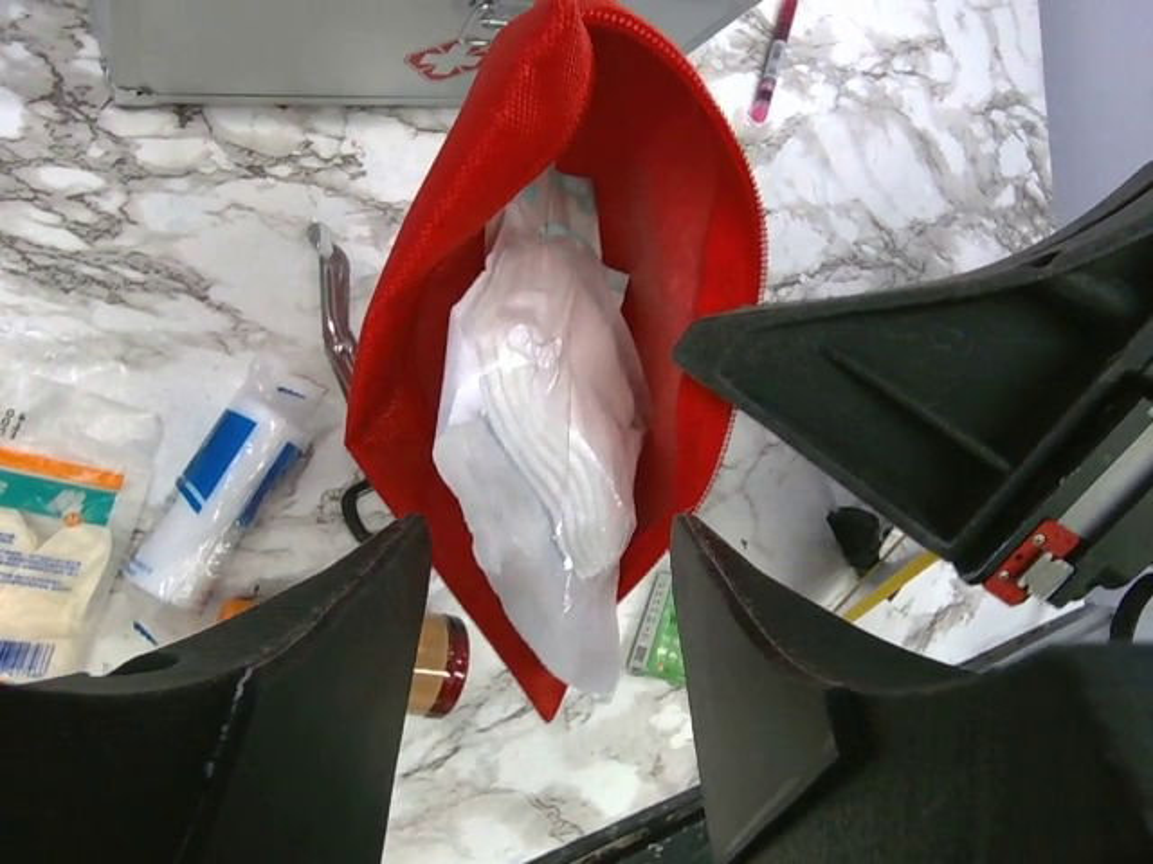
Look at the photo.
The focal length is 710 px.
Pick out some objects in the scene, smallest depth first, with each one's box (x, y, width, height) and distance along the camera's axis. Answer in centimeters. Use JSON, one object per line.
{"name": "white plastic bag", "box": [432, 171, 215, 522], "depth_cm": 15.9}
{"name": "metal case", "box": [90, 0, 667, 106], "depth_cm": 24.7}
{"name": "clear plastic packet", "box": [0, 371, 160, 313], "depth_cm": 26.5}
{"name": "rolled bandage package", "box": [124, 360, 200, 250], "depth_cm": 27.7}
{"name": "green package", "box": [629, 571, 56, 115], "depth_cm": 39.2}
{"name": "pink pen", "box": [749, 0, 49, 124], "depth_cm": 47.6}

